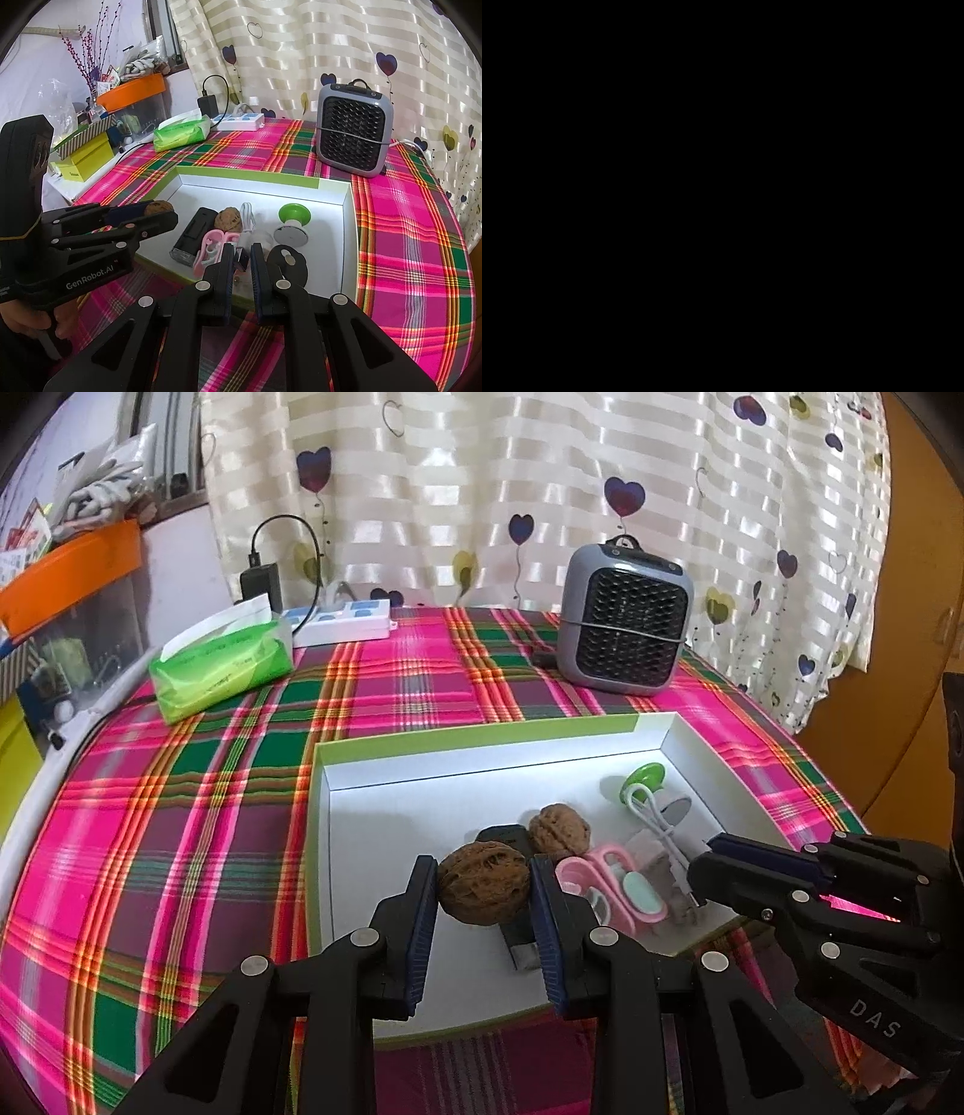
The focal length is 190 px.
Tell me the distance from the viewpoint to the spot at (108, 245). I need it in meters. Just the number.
0.088
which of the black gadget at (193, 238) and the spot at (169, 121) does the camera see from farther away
spot at (169, 121)
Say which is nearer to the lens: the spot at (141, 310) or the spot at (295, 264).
spot at (141, 310)
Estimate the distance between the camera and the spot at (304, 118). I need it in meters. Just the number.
0.457
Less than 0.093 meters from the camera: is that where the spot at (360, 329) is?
Yep.
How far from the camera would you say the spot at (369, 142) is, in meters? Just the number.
0.201
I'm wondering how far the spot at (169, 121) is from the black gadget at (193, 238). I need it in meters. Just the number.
0.339
